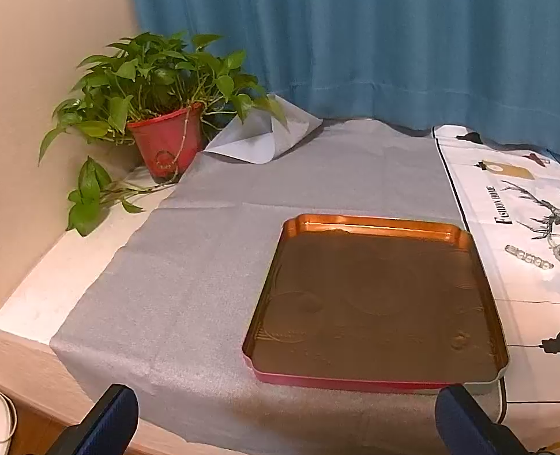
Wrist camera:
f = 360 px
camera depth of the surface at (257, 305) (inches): 13.8
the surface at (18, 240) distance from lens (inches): 18.7
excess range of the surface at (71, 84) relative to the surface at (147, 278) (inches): 4.8
